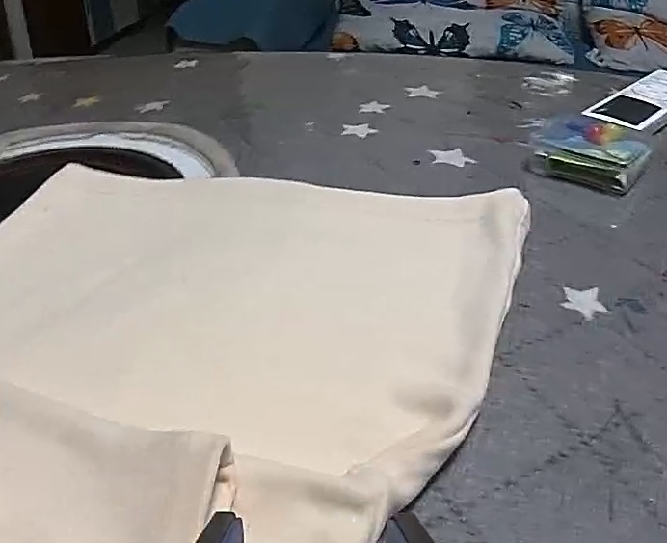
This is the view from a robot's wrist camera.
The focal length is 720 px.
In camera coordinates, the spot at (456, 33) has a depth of 1.700 m.
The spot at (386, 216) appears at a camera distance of 0.356 m.
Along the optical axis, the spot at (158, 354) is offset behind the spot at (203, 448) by 0.076 m.
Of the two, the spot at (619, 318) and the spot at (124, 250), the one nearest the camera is the spot at (619, 318).
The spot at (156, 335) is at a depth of 0.289 m.
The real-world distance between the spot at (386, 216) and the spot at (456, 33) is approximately 1.486 m.
